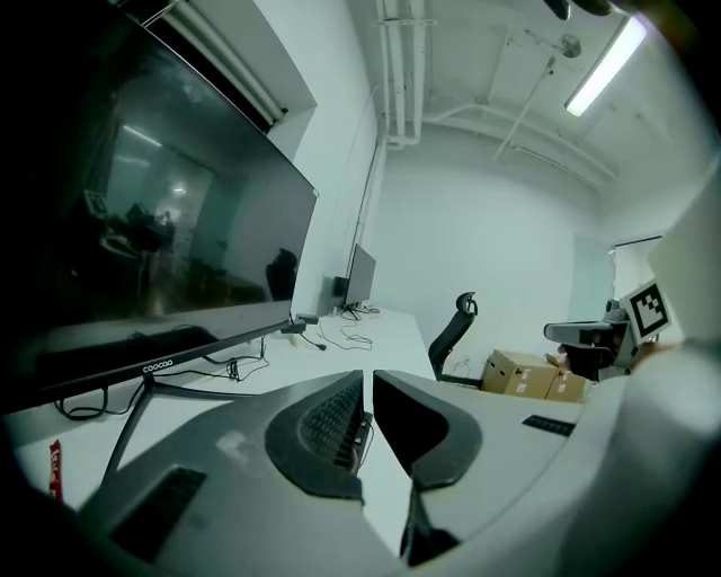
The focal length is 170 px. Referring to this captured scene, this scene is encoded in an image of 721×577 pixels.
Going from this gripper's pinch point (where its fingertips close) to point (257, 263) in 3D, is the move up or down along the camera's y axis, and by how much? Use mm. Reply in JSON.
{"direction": "up", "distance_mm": 97}

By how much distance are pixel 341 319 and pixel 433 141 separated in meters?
2.447

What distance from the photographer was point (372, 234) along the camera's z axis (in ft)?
6.048

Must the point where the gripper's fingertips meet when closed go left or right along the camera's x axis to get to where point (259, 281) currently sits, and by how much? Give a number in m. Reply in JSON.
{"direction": "left", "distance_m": 0.197}

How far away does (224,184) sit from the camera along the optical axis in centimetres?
17.0

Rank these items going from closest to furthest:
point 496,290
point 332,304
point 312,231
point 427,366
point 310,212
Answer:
1. point 310,212
2. point 427,366
3. point 312,231
4. point 332,304
5. point 496,290

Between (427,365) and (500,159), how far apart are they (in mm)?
2771

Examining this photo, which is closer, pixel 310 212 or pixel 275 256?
pixel 275 256

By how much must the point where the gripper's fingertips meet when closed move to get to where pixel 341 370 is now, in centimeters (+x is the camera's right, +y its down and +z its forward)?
(-6.3, 17.8, 33.8)

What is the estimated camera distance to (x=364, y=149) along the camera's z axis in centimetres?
126.2

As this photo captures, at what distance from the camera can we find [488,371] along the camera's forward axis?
5.285 ft

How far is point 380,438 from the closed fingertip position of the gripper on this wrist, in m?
0.239

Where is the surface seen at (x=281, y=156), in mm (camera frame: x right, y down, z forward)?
(-143, -235, 242)

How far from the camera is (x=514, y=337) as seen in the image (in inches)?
63.21

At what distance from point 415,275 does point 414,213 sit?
2.294 ft

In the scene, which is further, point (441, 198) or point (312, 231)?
point (441, 198)

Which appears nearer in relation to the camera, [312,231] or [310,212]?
[310,212]

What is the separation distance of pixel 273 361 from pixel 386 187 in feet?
6.654

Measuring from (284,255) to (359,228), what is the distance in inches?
53.44

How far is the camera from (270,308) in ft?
1.106

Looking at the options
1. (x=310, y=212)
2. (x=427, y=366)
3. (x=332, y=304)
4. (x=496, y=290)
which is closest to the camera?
(x=310, y=212)

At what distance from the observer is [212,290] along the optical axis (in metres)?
0.197

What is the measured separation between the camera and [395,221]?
1803 millimetres

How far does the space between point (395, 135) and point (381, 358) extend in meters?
2.197

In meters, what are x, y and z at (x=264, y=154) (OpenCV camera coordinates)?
(-0.155, -0.212, 0.208)

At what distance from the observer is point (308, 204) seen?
1.209ft

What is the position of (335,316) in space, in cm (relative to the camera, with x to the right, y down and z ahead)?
(-16.6, 17.7, 105.2)
